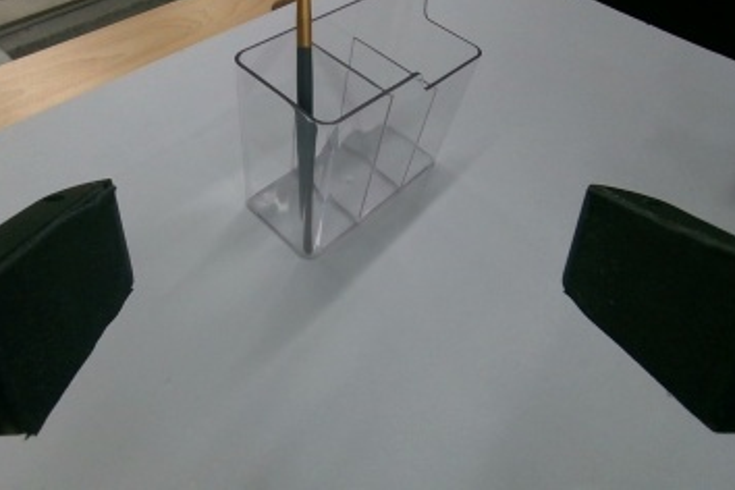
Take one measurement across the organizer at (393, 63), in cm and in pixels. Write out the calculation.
Actual size: about 14.4 cm
Edge pixels: (246, 180), (441, 26)
Apparent size = sqrt((441 - 246)^2 + (180 - 26)^2) = 248 px
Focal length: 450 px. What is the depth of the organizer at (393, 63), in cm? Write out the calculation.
Depth = focal length * actual size / apparent size = 450 * 14.4 / 248 = 26.1 cm
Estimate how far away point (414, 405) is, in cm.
21.8
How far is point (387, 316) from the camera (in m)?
0.245
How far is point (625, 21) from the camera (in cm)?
45.8
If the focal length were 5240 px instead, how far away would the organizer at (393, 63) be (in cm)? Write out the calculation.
Depth = focal length * actual size / apparent size = 5240 * 14.4 / 248 = 304.3 cm
